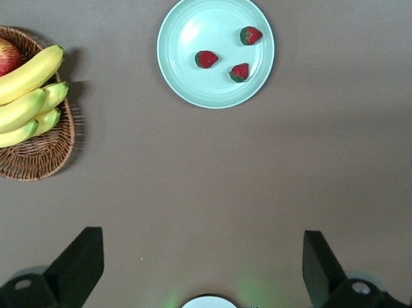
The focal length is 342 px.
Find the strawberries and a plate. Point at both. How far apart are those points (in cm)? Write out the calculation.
Strawberries: at (207, 59), depth ≈ 57.3 cm
Plate: at (196, 15), depth ≈ 58.0 cm
Gap in the image plane ≈ 7.7 cm
Depth gap = 58.0 - 57.3 = 0.7 cm
Straight-line distance = sqrt(gap in the image plane^2 + depth gap^2) = sqrt(7.7^2 + 0.7^2) = 7.7 cm
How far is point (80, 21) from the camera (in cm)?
58.7
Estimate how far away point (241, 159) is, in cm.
64.8
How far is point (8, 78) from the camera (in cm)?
52.7
